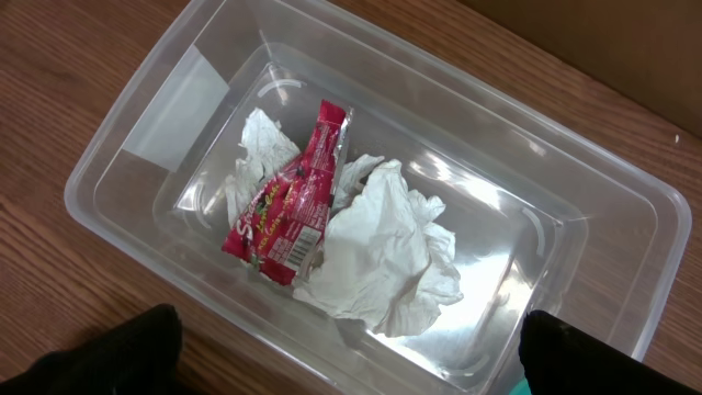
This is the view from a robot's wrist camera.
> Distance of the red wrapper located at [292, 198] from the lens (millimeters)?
267 mm.
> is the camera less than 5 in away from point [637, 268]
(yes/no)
No.
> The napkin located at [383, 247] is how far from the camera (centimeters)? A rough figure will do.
26 cm.
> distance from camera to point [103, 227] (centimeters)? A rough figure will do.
19 cm.
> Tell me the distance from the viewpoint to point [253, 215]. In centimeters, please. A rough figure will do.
27 cm.
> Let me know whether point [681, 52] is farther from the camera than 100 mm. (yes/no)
Yes.
